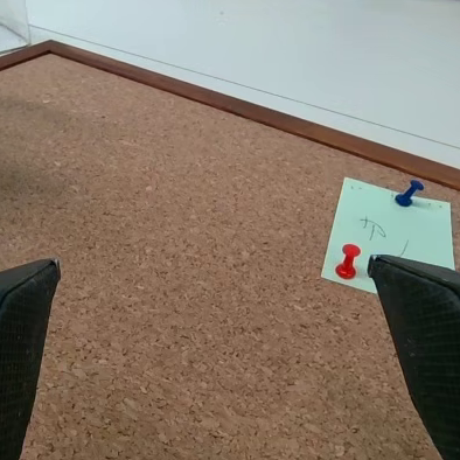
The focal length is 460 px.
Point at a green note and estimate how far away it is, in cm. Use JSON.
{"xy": [370, 222], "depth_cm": 20.8}
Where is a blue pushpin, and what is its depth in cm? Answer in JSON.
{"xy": [404, 201], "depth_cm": 21.8}
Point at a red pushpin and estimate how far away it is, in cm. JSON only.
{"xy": [345, 271], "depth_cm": 18.2}
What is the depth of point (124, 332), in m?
0.158
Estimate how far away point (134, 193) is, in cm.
22.0
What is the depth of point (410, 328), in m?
0.086
